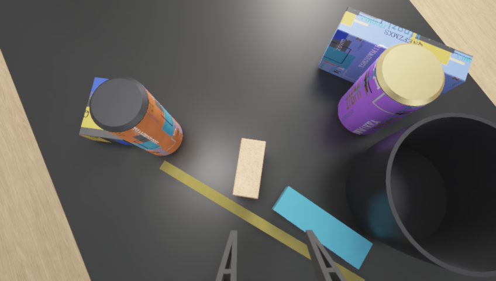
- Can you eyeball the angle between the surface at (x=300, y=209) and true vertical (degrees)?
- 90 deg.
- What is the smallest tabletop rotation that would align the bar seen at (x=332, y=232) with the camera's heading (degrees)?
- 54 deg.
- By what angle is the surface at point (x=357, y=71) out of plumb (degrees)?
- 0 deg.
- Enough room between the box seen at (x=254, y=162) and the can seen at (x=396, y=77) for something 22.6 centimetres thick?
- No.
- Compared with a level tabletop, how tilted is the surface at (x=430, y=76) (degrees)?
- 0 deg.
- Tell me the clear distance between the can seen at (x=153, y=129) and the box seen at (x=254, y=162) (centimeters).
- 8.3 centimetres.
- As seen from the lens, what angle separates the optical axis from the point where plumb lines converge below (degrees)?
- 13 deg.
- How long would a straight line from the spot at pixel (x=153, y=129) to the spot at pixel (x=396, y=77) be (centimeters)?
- 24.0 centimetres.
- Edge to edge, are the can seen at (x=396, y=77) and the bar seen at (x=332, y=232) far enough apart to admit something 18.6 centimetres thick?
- No.
